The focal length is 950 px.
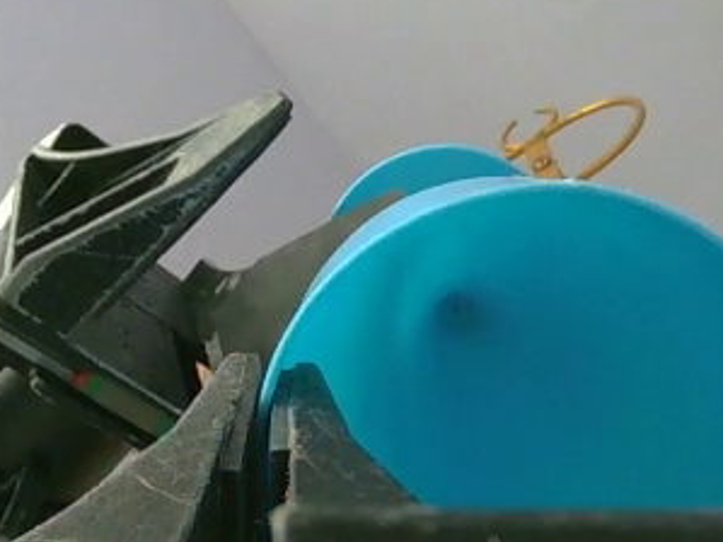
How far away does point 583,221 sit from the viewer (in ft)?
0.489

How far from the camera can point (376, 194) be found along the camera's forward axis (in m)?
0.277

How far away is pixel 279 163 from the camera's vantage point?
3.166ft

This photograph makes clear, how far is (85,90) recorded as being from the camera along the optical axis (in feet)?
2.820

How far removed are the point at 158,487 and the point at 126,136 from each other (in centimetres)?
82.2

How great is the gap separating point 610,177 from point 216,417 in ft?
2.497

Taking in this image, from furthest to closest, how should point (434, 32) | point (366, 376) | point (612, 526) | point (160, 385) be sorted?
point (434, 32) > point (160, 385) > point (366, 376) > point (612, 526)

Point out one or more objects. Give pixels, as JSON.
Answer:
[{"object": "blue wine glass", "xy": [586, 347]}]

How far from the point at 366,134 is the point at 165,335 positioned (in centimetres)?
73.1

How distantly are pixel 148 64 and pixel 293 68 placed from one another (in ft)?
0.500

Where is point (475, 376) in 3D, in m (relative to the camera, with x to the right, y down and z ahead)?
(0.022, 0.020, 0.184)

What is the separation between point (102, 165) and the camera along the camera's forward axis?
270 mm

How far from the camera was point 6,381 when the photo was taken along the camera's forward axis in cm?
26.9

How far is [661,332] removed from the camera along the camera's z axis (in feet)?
0.509

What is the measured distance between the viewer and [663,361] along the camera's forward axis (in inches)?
6.19

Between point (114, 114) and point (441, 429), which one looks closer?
point (441, 429)

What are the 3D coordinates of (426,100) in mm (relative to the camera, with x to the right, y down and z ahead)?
(60, -160, 897)

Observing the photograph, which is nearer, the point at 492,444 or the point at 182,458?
the point at 182,458
